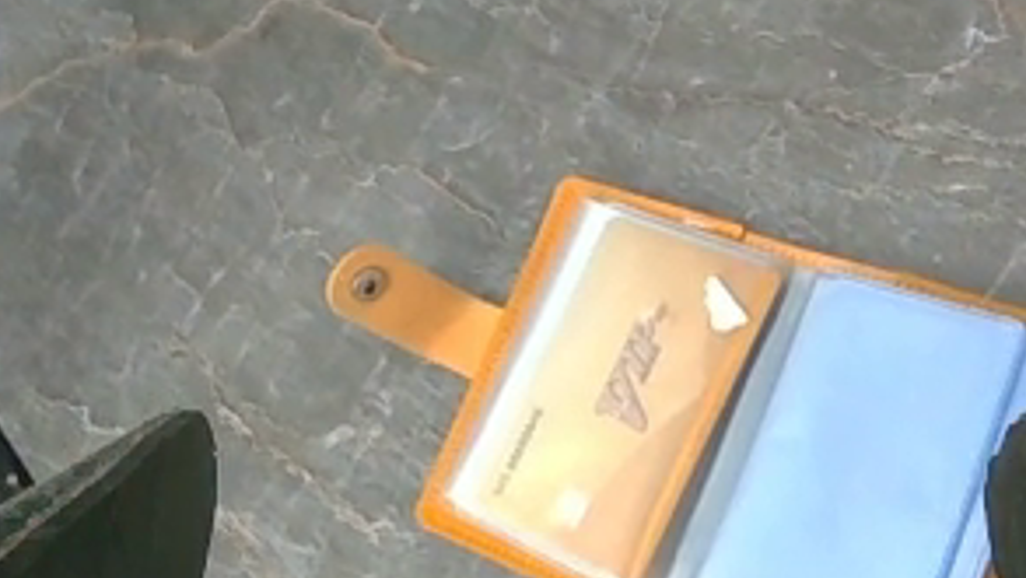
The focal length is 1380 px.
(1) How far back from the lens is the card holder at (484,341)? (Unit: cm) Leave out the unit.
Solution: 38.4
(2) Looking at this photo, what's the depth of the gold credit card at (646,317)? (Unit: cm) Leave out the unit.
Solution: 35.7
